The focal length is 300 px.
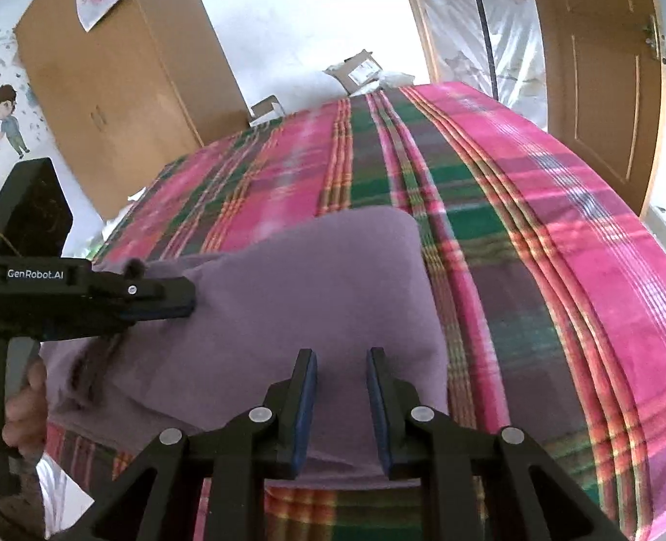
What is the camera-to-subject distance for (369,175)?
29.0 centimetres

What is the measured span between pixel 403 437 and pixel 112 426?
20.4 cm

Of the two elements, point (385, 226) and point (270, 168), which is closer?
point (385, 226)

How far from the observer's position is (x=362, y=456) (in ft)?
0.332

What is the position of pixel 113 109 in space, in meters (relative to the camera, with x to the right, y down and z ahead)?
(-0.920, -0.678, 0.850)

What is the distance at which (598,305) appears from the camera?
11.7 centimetres

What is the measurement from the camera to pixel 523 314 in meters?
0.133

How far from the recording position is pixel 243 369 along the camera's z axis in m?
0.143

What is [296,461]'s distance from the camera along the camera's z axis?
2.50 inches

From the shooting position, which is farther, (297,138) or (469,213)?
(297,138)

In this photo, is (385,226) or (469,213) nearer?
(385,226)

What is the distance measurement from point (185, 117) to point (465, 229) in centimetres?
113.0

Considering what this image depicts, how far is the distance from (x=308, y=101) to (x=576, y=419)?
1.641 meters

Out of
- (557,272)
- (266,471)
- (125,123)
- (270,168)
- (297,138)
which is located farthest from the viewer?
(125,123)

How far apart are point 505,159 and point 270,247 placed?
241 millimetres

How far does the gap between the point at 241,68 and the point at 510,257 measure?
5.399 ft

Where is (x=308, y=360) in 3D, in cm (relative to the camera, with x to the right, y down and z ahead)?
(-0.9, 3.3, 10.6)

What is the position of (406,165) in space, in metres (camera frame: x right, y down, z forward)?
(0.074, -0.107, 0.284)

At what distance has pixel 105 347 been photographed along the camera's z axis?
0.640 ft

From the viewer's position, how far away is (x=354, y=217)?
0.557ft

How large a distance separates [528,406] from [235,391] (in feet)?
0.461

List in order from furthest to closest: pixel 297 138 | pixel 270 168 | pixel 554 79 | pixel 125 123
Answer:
pixel 554 79 → pixel 125 123 → pixel 297 138 → pixel 270 168

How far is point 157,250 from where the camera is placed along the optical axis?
34.0cm
